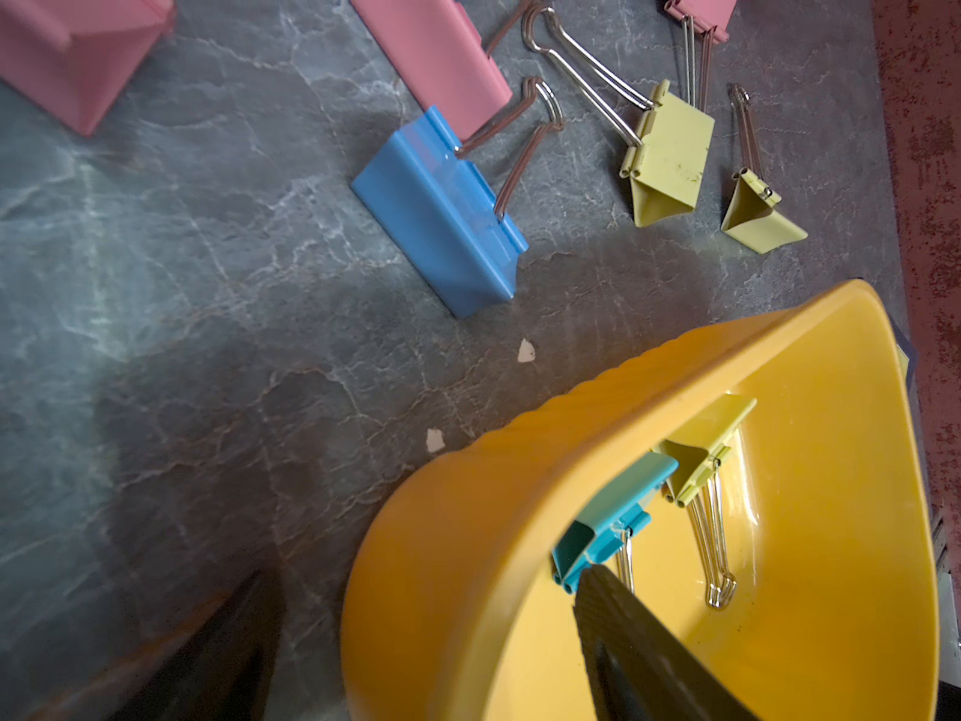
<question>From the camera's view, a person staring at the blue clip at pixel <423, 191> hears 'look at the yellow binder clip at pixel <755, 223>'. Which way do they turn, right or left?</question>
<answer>Right</answer>
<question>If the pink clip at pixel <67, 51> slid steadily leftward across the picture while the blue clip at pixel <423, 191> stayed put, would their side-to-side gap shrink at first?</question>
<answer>No</answer>
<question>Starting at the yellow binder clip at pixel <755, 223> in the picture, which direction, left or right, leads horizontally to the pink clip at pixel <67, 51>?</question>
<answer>Left</answer>
